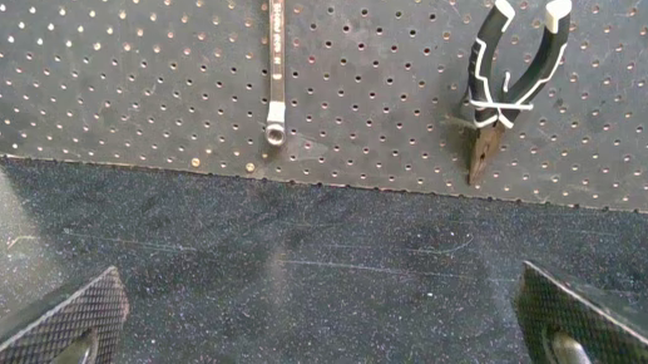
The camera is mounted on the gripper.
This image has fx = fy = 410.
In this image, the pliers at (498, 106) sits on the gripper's right.
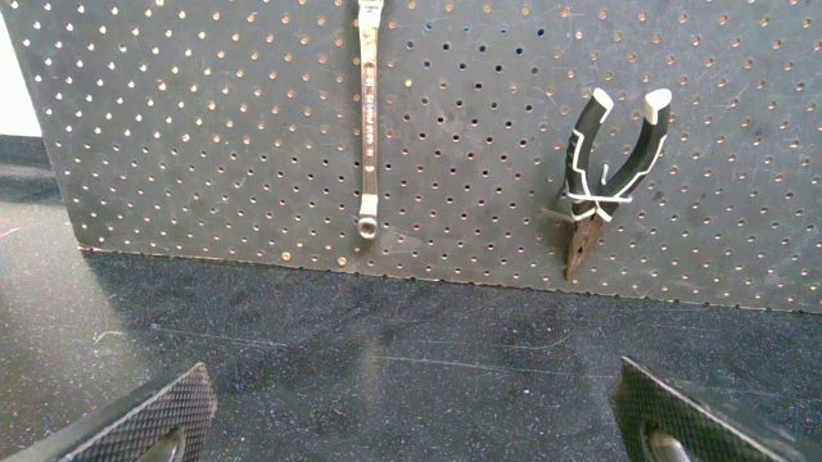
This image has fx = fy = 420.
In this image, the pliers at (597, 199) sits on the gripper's right.
